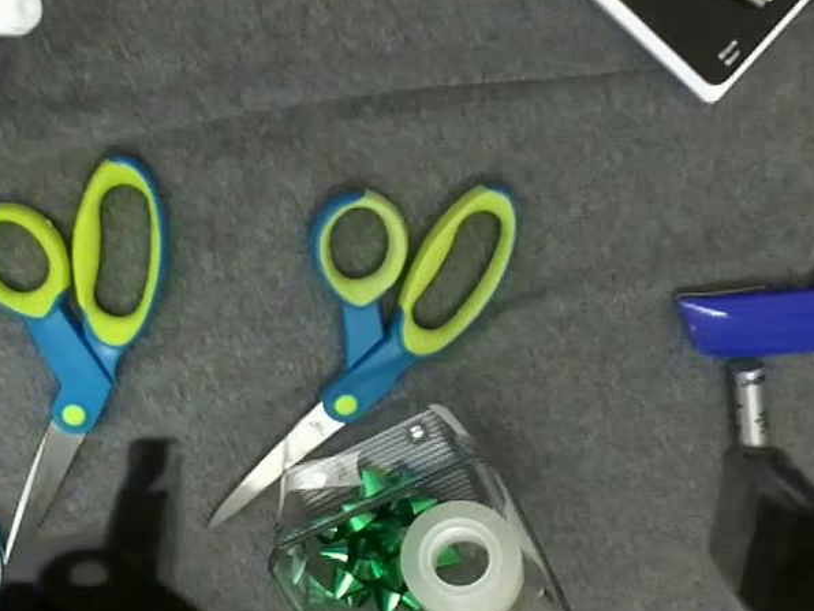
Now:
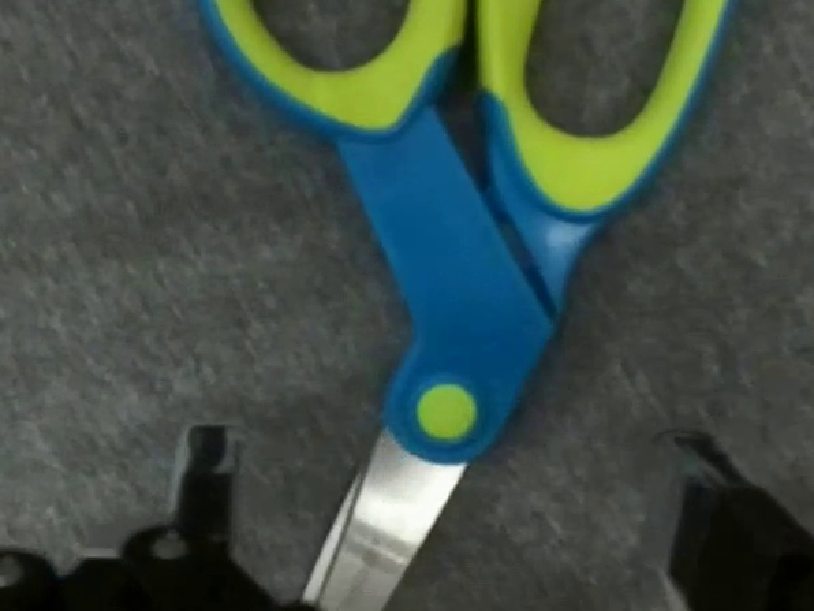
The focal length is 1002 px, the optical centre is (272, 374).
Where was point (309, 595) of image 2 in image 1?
[28, 485]
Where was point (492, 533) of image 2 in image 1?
[101, 457]
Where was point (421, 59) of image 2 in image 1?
[53, 292]
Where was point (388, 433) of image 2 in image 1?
[53, 424]
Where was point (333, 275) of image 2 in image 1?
[29, 361]
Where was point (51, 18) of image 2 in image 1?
out of view
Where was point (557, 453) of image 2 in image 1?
[122, 426]
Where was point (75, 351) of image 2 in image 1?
out of view
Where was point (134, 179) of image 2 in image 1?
out of view
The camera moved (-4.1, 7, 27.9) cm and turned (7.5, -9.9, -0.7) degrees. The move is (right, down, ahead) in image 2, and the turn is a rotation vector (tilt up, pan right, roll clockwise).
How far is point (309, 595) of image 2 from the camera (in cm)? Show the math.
Same point in image 1: (28, 485)
Lens distortion: small
Without the rotation = (28, 485) rotated by (-7.5, 9.9, 0.7) degrees = (200, 614)
Disparity in x = 200 - 309 = -109 px
Pixels from centre = 200 - 272 = -72 px
Depth = (focal length * move right - pixels from centre * move ahead) / disparity = (1002 * (-4.1) - (-72) * 27.9) / (-109) = (-4108.2 - (-2008.8)) / (-109) = -2099.4 / (-109) = 19.3 cm
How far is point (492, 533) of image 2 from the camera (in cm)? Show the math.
Same point in image 1: (101, 457)
Lens distortion: small
Without the rotation = (101, 457) rotated by (-7.5, 9.9, 0.7) degrees = (273, 588)
Disparity in x = 273 - 492 = -219 px
Pixels from centre = 273 - 272 = 1 px
Depth = (focal length * move right - pixels from centre * move ahead) / disparity = (1002 * (-4.1) - 1 * 27.9) / (-219) = (-4108.2 - 27.9) / (-219) = -4136.1 / (-219) = 18.9 cm
